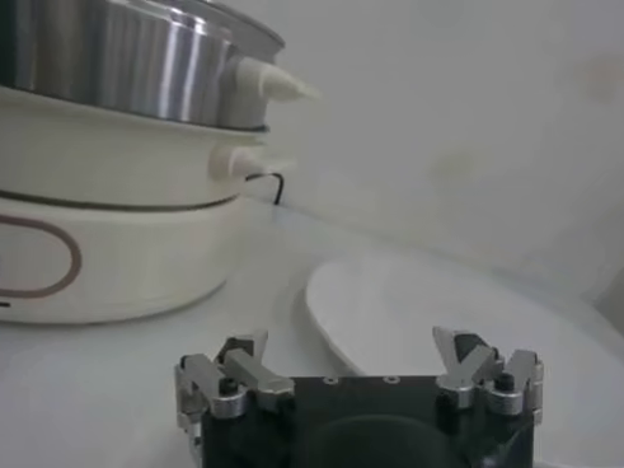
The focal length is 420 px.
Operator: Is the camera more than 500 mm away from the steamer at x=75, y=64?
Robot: no
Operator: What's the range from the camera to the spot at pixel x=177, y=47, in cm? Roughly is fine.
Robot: It's 25 cm away.
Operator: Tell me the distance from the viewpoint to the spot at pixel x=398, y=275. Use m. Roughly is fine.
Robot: 0.49 m from the camera.
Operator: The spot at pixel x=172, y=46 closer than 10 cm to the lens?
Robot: no
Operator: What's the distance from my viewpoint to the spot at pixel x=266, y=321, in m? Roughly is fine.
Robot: The depth is 0.36 m.
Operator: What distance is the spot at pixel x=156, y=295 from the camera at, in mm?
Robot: 300 mm or so.
